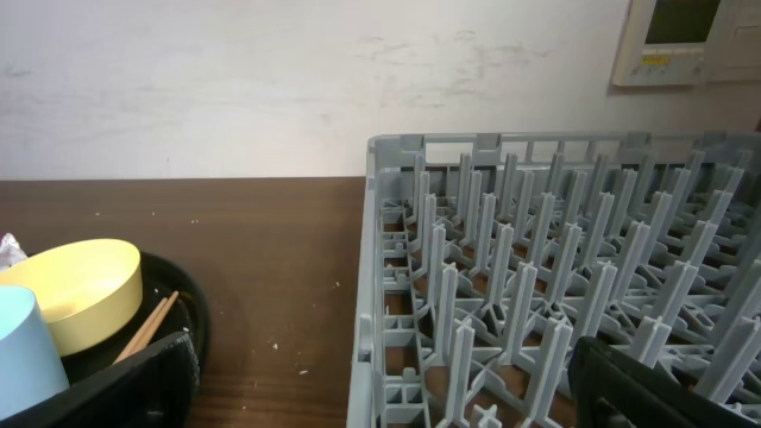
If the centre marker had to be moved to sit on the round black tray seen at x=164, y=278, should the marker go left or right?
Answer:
left
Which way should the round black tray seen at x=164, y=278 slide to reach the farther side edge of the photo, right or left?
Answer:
right
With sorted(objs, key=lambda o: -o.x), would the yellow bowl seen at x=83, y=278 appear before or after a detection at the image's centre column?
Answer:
after
